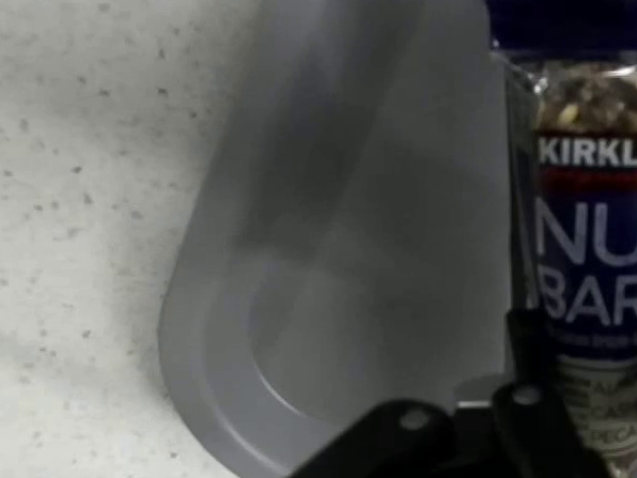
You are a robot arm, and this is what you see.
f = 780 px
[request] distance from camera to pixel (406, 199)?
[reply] About 8.0 inches from the camera.
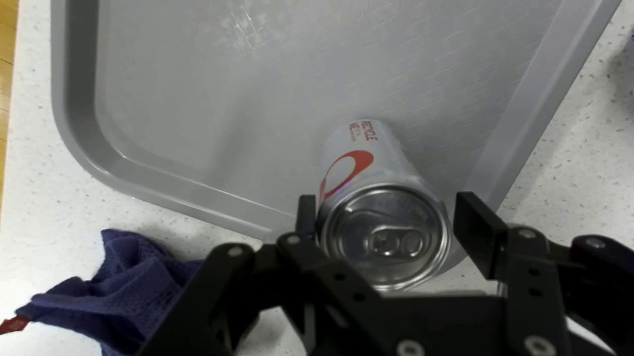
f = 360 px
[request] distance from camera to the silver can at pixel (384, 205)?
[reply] About 5.8 inches from the camera.
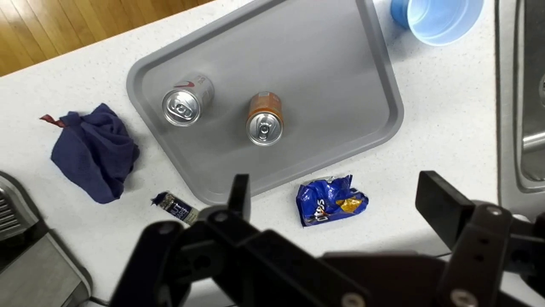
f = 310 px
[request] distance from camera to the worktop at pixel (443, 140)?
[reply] About 22.8 inches from the camera.
